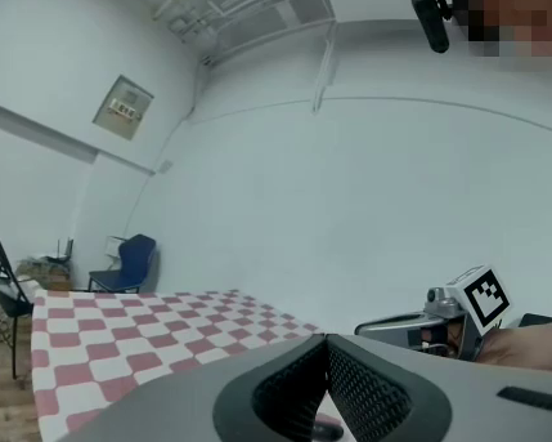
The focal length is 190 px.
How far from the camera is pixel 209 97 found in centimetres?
184.7

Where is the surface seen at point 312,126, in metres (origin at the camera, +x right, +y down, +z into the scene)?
(0.197, -0.569, 1.103)

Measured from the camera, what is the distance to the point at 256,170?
125.6cm

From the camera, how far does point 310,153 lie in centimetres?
106.6

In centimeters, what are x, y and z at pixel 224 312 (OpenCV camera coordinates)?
(-23.4, 38.8, 80.2)

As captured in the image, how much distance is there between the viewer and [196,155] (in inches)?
66.42

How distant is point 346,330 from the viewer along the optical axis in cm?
77.7

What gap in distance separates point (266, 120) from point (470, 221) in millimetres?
1357

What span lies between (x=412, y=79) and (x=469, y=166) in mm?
642

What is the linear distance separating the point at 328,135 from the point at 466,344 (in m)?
1.106

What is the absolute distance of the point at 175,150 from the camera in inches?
74.68

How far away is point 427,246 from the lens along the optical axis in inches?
26.23

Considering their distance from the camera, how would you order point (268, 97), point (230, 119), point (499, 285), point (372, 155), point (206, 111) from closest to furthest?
point (499, 285) < point (372, 155) < point (268, 97) < point (230, 119) < point (206, 111)

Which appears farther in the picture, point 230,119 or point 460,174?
point 230,119

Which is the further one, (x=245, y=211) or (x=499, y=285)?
(x=245, y=211)

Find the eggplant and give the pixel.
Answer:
(326, 431)

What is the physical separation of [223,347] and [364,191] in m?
0.865

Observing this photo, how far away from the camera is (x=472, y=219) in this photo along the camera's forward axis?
1.889 ft
